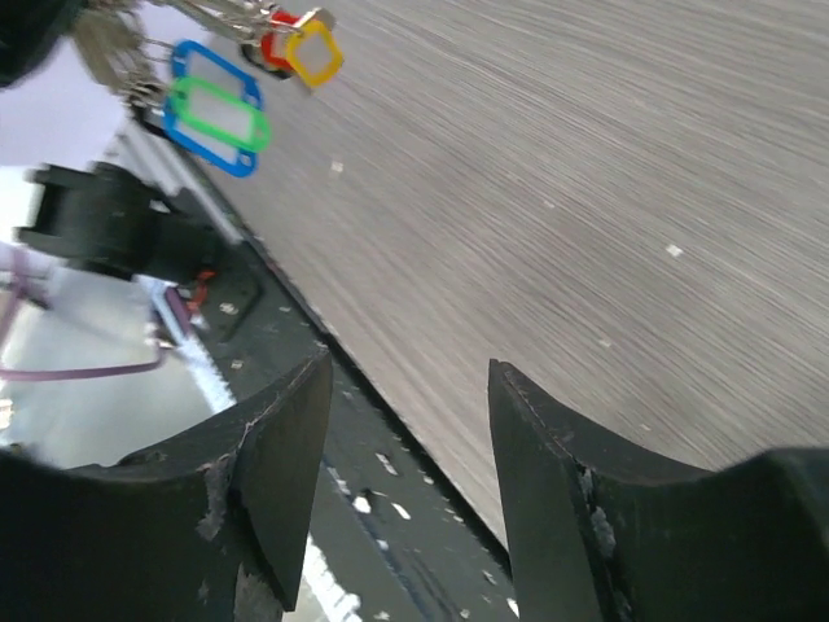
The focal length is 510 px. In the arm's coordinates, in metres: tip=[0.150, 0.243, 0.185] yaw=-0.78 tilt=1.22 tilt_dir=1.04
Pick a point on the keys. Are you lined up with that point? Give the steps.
Keys: at (220, 104)
Going straight down, the gripper lands at: (580, 409)
Error right in the picture ≈ -0.072 m
Error up in the picture ≈ 0.107 m
Picture right, in the arm's axes = (cos(yaw), sin(yaw)) = (cos(-0.78), sin(-0.78)) = (0.711, -0.703)
Picture up, in the arm's axes = (-sin(yaw), cos(yaw)) = (0.703, 0.711)
Move = error right * picture right + error up * picture up = -0.072 * (0.711, -0.703) + 0.107 * (0.703, 0.711) = (0.024, 0.127) m
Goal = tip + move = (0.150, 0.243) + (0.024, 0.127) = (0.174, 0.370) m
Distance to move = sqrt(0.024^2 + 0.127^2) = 0.129 m
Lined up (within 0.02 m)? 0.129 >= 0.02, so no
